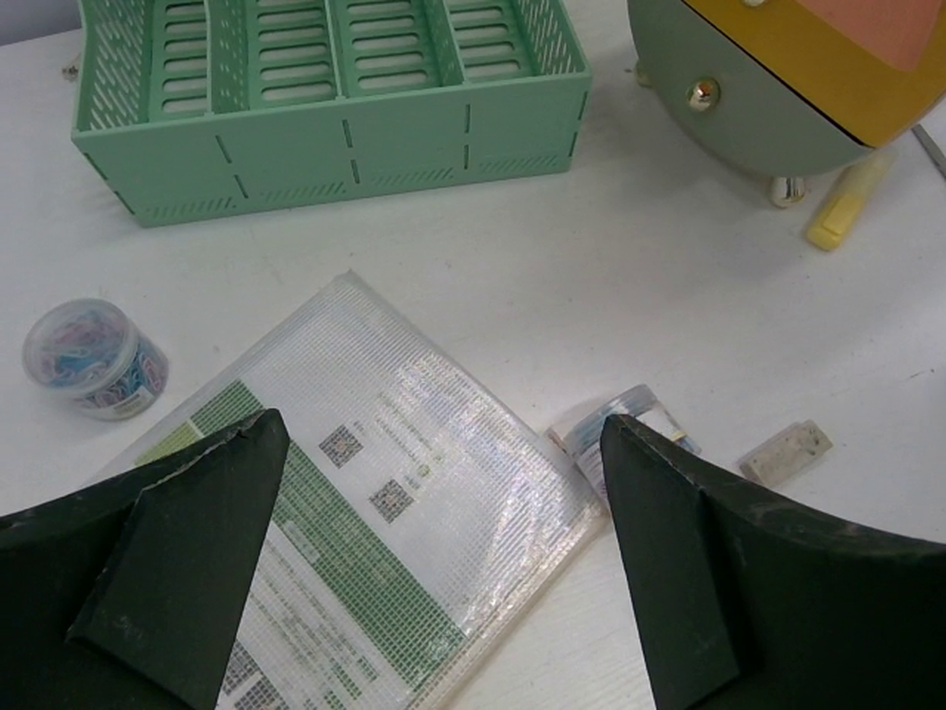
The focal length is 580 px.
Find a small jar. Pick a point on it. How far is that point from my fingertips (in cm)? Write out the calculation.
Where the fingertips would meet: pixel (441, 426), depth ~ 14.9 cm
Small jar: pixel (86, 354), depth ~ 32.8 cm
Forward = object depth - fingertip depth = 32.8 - 14.9 = 17.9 cm
Right of the fingertips ~ -20.9 cm
Down from the fingertips ~ -2.0 cm
Distance = sqrt(forward**2 + right**2 + down**2) = sqrt(17.9**2 + (-20.9)**2 + (-2.0)**2) = 27.6 cm
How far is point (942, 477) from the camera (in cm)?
35.7
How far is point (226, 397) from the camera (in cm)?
36.8
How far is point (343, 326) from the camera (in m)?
0.390
